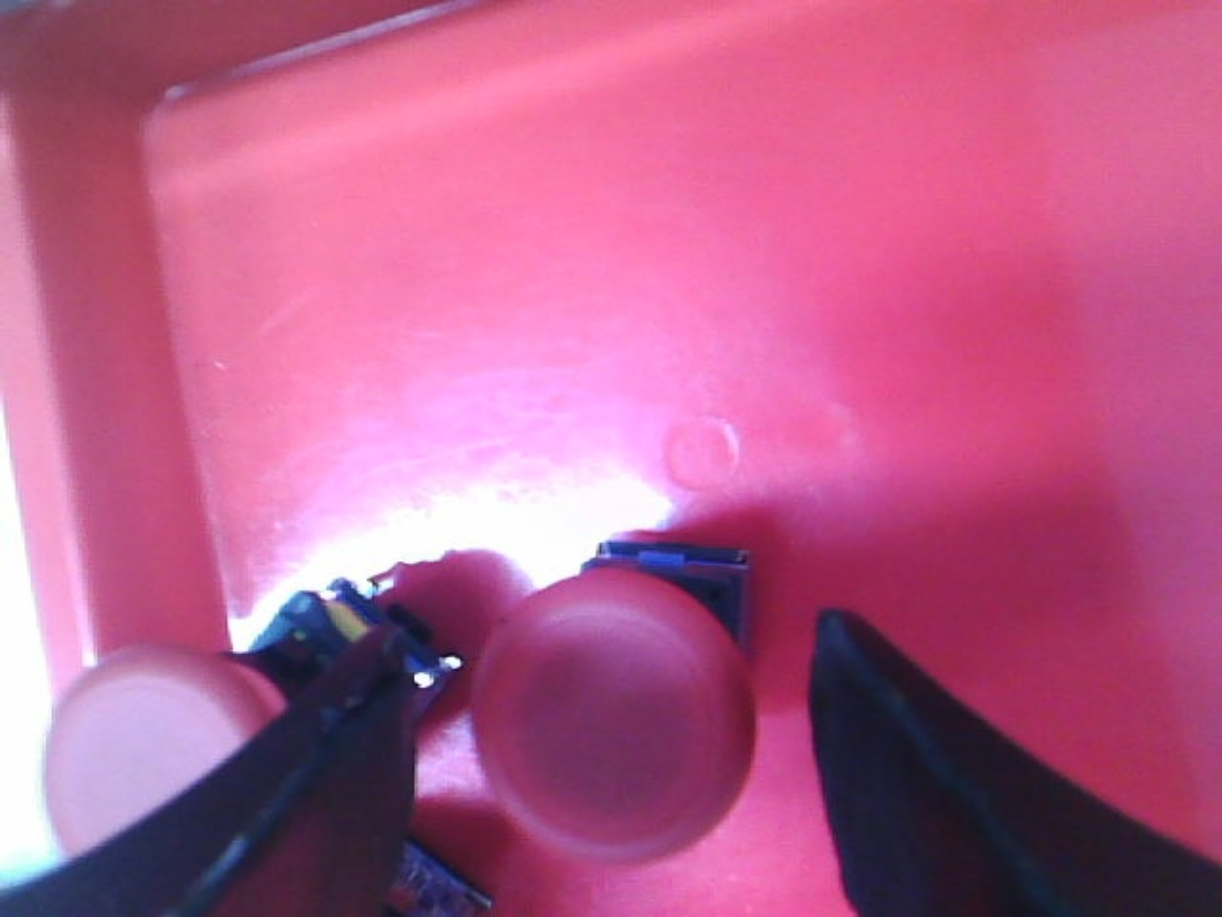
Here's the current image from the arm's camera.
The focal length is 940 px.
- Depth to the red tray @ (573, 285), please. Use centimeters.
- Around 20.3 centimeters.
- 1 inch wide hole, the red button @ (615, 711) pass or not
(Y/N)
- N.
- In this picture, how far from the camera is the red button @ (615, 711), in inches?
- Estimated at 4.8 inches.
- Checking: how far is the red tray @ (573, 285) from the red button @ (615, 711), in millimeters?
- Just about 107 millimeters.
